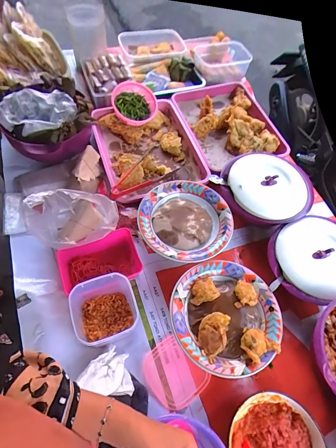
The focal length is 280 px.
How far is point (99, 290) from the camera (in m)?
0.50
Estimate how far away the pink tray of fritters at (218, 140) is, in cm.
88.6
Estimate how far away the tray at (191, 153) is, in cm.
81.9
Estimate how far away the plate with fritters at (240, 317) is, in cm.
55.2
